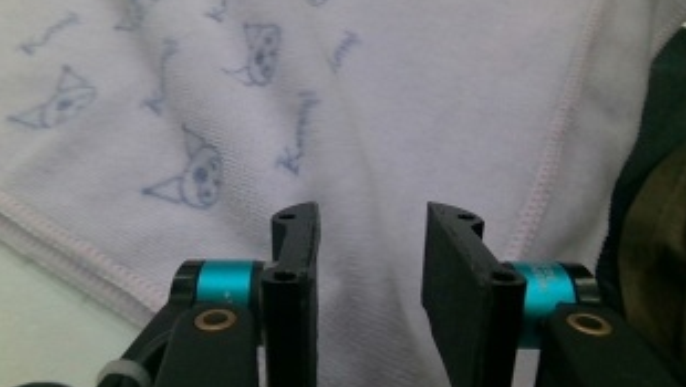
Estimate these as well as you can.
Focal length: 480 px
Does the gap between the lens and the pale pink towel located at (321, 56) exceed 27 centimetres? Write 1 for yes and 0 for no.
0
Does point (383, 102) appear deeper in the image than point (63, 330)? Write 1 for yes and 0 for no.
1
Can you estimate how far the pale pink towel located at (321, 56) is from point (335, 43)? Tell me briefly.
distance from point (335, 43) to the pale pink towel located at (321, 56) is roughly 1.3 centimetres
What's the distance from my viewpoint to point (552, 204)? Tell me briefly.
In this image, the depth of point (552, 204) is roughly 16.6 centimetres.
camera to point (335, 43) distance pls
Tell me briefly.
Looking through the camera, point (335, 43) is about 19.2 centimetres away.
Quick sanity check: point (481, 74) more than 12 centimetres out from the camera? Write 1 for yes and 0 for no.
1
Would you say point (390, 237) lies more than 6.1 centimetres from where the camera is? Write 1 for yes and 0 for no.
1
